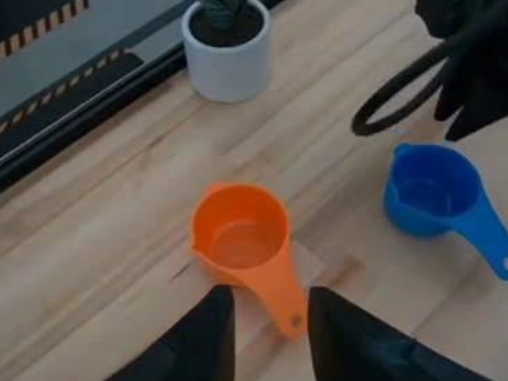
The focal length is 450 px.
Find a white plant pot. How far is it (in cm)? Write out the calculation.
Position in the image: (231, 71)
Edges: (186, 54), (270, 48)
Size in the image = √((270 - 186)² + (54 - 48)²) = 84 px
Physical size ≈ 9.0 cm
Distance from the camera = focal length × physical size / size in the image = 450 × 9.0 / 84 = 48.2 cm
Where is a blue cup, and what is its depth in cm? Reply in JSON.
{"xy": [436, 202], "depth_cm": 44.2}
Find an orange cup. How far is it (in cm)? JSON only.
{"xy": [240, 233], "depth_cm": 42.9}
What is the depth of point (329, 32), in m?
0.56
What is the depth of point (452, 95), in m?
0.37
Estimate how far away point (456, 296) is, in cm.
39.9
